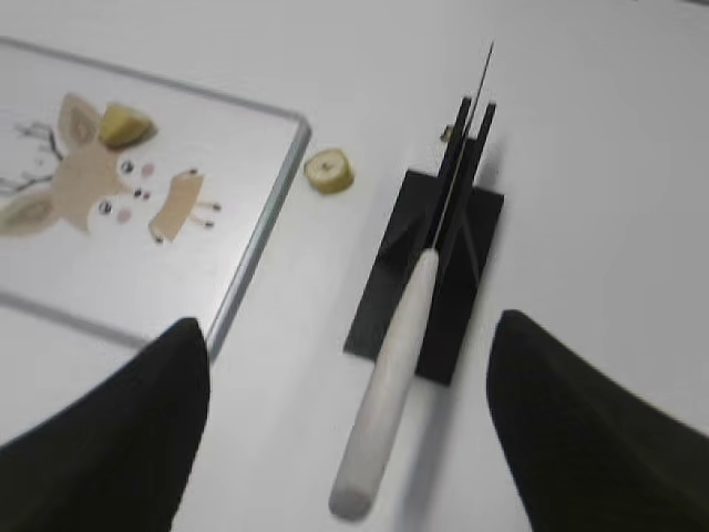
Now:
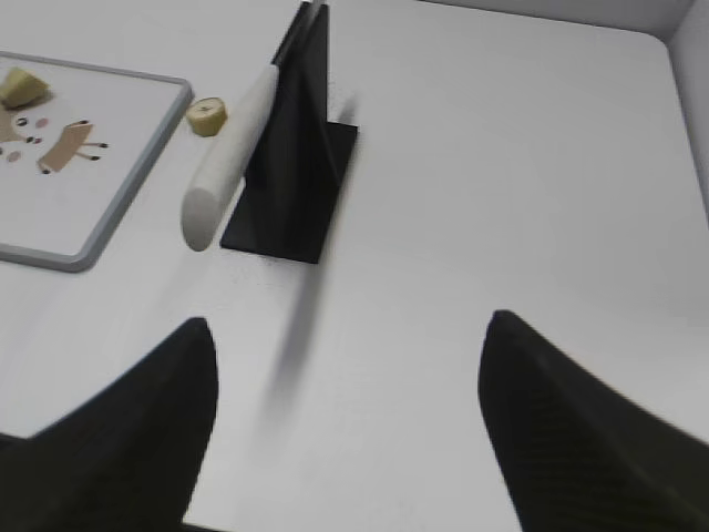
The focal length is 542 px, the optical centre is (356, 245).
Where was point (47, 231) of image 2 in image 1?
[166, 322]
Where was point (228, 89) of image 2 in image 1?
[349, 123]
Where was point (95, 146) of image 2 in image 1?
[209, 208]
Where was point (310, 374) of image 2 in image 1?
[437, 530]
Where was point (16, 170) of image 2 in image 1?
[126, 235]
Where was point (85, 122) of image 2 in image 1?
[195, 172]
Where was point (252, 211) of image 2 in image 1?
hidden
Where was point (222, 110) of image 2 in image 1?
[345, 169]
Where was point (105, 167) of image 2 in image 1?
[221, 238]
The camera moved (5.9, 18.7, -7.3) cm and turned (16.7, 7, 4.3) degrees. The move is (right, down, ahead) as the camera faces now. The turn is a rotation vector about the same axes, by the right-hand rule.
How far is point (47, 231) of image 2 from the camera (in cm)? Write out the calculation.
In image 1: (166, 322)
Lens distortion: small
Without the rotation = (166, 322) rotated by (-16.7, -7, -4.3) degrees = (78, 525)
Parallax in y = 525 - 231 = 294 px
Pixels from centre = 525 - 245 = 280 px
Depth = (focal length * move down - pixels from centre * move ahead) / parallax = (542 * 18.7 - 280 * (-7.3)) / 294 = (10135.4 - (-2044)) / 294 = 12179.4 / 294 = 41.4 cm
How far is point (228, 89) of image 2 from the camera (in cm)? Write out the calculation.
In image 1: (349, 123)
Lens distortion: small
Without the rotation = (349, 123) rotated by (-16.7, -7, -4.3) degrees = (280, 286)
Parallax in y = 286 - 89 = 197 px
Pixels from centre = 286 - 245 = 41 px
Depth = (focal length * move down - pixels from centre * move ahead) / parallax = (542 * 18.7 - 41 * (-7.3)) / 197 = (10135.4 - (-299.3)) / 197 = 10434.7 / 197 = 53.0 cm
